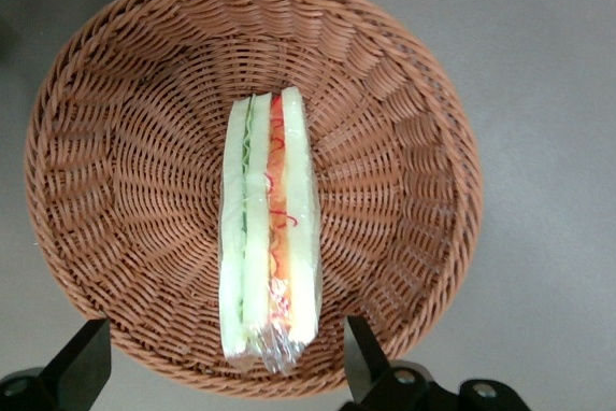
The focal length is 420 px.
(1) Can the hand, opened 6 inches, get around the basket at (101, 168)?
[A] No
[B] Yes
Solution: A
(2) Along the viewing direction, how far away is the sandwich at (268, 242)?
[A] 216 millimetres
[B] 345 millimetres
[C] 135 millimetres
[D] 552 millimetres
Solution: A
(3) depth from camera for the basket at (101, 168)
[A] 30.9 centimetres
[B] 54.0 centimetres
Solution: A
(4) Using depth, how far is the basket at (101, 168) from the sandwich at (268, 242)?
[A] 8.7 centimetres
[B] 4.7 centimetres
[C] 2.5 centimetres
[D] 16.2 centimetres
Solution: D
